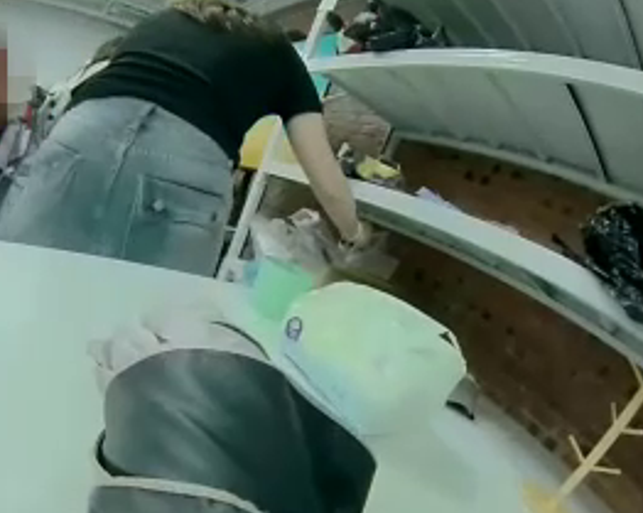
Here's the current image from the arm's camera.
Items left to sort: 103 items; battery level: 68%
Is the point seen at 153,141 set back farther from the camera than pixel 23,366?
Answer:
yes
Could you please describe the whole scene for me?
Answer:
A person in a dark short-sleeved top and blue denim bottoms is leaning over and reaching into a white shelving unit. The shelves hold plastic bags and assorted items, with a brick-like wall behind them. In the foreground there is a white surface with a pale green and white package and a dark, rounded item on it.
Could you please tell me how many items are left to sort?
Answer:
There are 103 items left to sort.
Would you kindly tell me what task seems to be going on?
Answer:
Reaching for or sorting items on a shelf.
